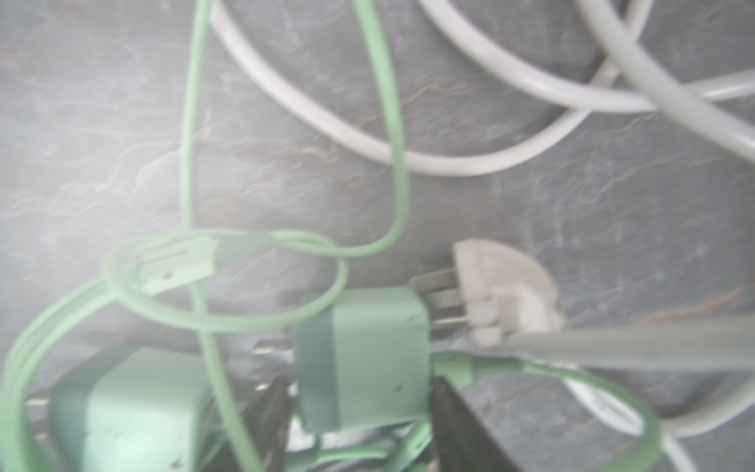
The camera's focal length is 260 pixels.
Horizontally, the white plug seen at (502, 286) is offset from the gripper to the right.
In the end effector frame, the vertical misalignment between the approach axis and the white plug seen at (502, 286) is 3.9 cm up.
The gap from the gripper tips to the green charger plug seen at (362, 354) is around 1.7 cm.
